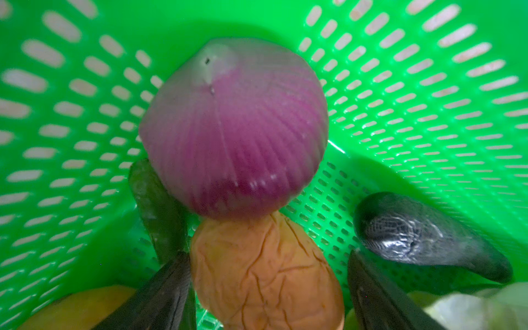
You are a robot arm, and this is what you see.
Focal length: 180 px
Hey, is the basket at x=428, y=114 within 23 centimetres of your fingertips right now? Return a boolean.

true

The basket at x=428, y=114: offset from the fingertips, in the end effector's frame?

right by 7.1 centimetres, then up by 6.7 centimetres, then forward by 1.7 centimetres

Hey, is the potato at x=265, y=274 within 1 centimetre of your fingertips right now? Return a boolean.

false

